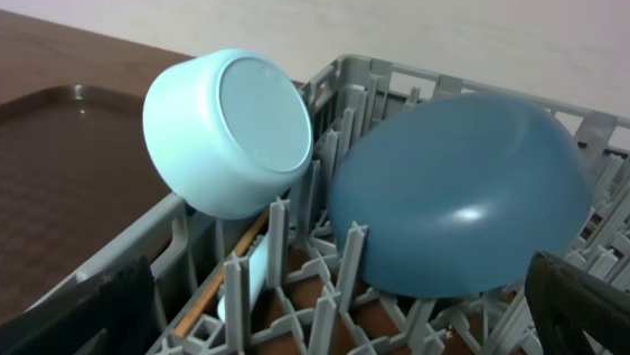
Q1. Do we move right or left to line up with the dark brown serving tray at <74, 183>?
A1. Hmm, left.

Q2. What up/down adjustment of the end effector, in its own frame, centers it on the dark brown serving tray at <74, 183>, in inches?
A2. Move 4.0 inches down.

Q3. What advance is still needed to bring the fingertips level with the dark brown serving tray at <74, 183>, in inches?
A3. 9.1 inches in the pointing direction.

